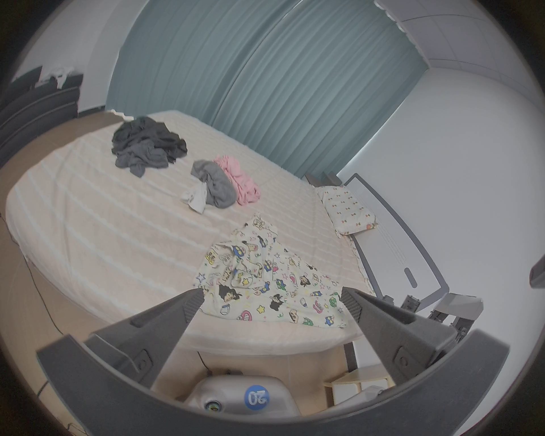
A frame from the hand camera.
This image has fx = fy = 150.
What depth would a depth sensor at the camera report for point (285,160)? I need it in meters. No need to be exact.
1.73m
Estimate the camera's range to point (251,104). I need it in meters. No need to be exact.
1.30m
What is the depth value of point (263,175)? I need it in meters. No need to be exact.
1.05m
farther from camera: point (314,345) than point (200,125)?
no
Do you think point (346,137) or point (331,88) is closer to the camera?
point (331,88)
